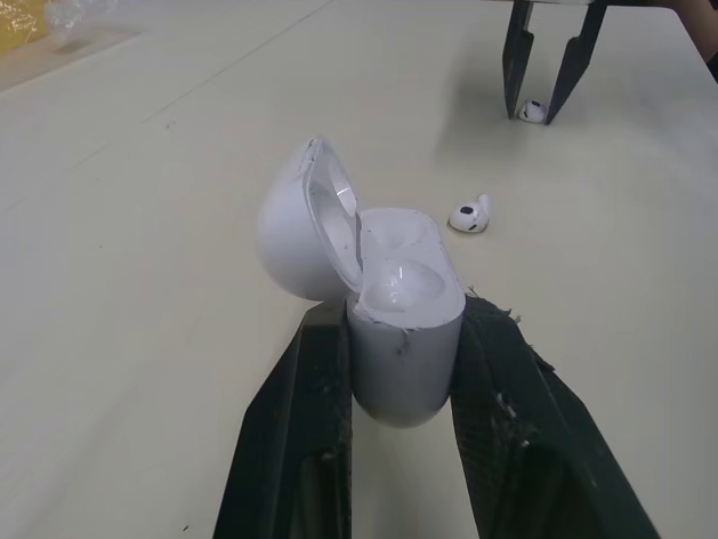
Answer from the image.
Prompt: Point (x=707, y=143) or point (x=411, y=338), which one's closer?
Response: point (x=411, y=338)

Prompt: Which sits in front relative to the camera, the white earbud case @ (x=406, y=361) or point (x=186, y=115)?
Response: the white earbud case @ (x=406, y=361)

Prompt: At what distance from the camera does point (x=604, y=445) appear? A rough figure will do. Write numbers in words.
Response: sixty-one millimetres

